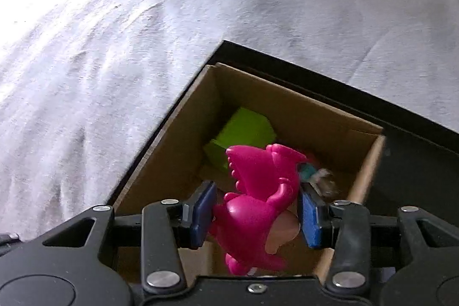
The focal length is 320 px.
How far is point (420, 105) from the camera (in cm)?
34.1
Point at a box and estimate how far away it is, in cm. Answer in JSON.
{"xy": [172, 151], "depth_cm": 25.0}
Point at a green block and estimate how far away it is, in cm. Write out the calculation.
Position in the image: (243, 134)
Edges: (206, 156), (266, 118)
Size in the image = sqrt((266 - 206)^2 + (156 - 118)^2) = 71 px
Actual size: about 6.5 cm
Depth = focal length * actual size / size in the image = 320 * 6.5 / 71 = 29.3 cm
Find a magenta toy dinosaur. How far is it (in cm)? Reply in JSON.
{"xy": [258, 193], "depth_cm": 12.8}
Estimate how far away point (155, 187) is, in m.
0.24
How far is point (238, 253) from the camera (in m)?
0.12
